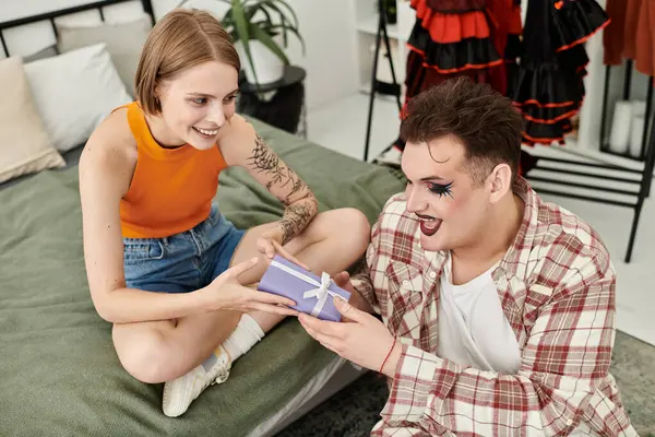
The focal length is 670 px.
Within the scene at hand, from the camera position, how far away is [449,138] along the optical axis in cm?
116

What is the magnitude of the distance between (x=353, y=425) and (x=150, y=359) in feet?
2.06

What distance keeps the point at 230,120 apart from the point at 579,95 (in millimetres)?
1190

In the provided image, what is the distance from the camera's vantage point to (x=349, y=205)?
187 centimetres

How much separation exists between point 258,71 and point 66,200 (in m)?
1.15

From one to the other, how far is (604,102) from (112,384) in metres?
2.28

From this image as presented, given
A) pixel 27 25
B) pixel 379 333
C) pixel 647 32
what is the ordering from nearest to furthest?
pixel 379 333 → pixel 647 32 → pixel 27 25

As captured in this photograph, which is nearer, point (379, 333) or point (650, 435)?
point (379, 333)

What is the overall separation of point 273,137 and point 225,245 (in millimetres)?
781

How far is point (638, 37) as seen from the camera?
2102 mm

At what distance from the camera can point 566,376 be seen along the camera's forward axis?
1.11 meters

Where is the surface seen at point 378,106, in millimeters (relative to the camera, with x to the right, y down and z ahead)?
(282, -621, 3691)

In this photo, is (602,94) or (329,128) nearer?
(602,94)

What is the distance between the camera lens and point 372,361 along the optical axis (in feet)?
3.85

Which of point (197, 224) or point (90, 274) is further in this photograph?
point (197, 224)

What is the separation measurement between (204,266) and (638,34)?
1.53 m

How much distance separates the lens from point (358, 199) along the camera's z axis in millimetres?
1895

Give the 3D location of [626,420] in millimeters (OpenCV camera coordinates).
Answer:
(549, 370, 1224)

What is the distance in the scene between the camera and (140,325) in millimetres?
1365

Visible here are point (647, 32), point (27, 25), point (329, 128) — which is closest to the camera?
point (647, 32)

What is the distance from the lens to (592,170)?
2.75 m

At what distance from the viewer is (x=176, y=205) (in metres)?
1.48

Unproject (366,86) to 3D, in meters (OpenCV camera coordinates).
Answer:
(0.23, -0.77, 3.89)
